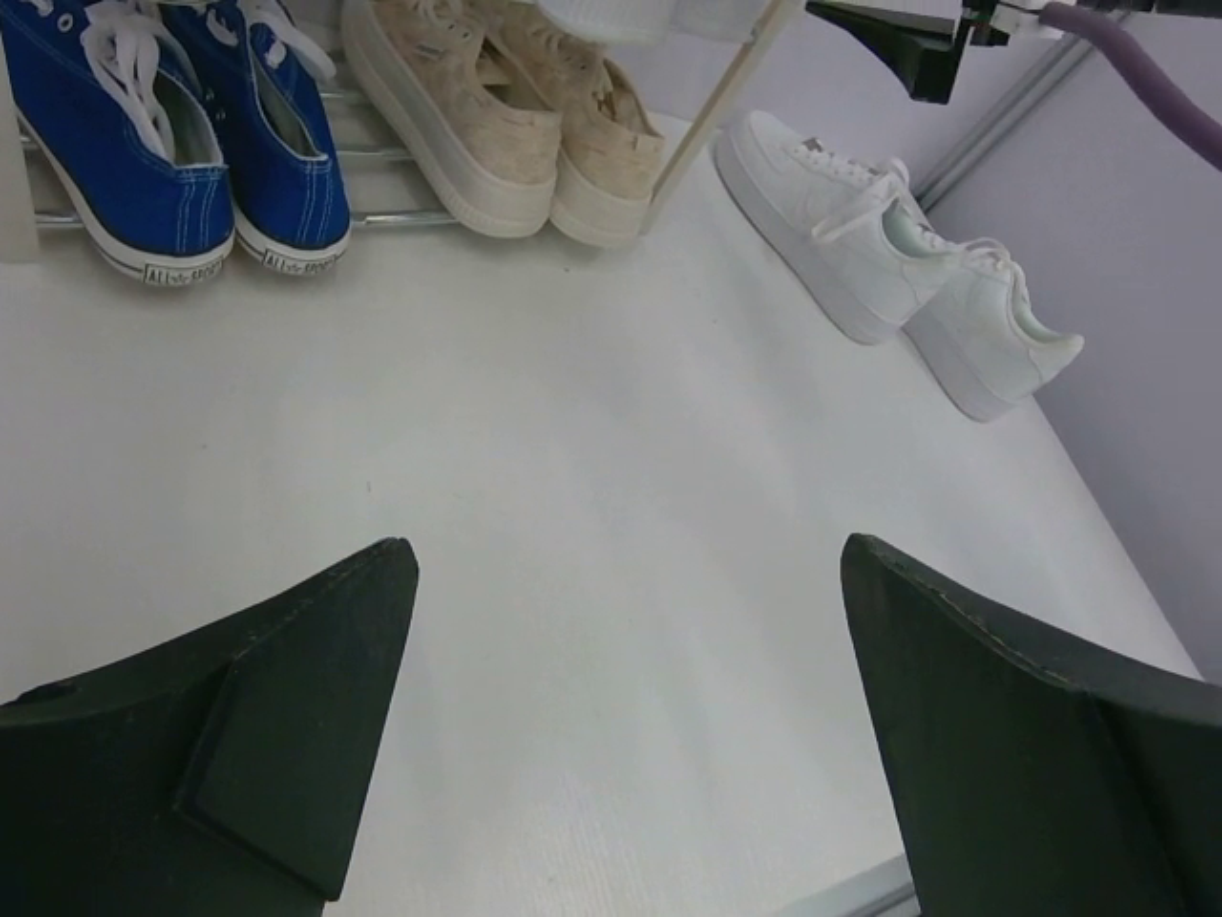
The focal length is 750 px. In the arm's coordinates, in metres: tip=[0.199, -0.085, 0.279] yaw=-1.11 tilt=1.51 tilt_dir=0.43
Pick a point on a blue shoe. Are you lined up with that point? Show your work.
Blue shoe: at (104, 81)
Where the gripper would land if lowered straight down: (376, 802)
Error right in the picture ≈ -0.211 m
Error up in the picture ≈ 0.287 m
Picture right, in the arm's axes = (cos(yaw), sin(yaw)) = (cos(-1.11), sin(-1.11)) = (0.445, -0.896)
Picture up, in the arm's axes = (-sin(yaw), cos(yaw)) = (0.896, 0.445)
Move = error right × picture right + error up × picture up = -0.211 × (0.445, -0.896) + 0.287 × (0.896, 0.445) = (0.163, 0.317) m
Target = tip + move = (0.199, -0.085) + (0.163, 0.317) = (0.362, 0.232) m
Distance to move = √(0.163² + 0.317²) = 0.356 m
Lined up (within 0.02 m)? 0.356 ≥ 0.02, so no
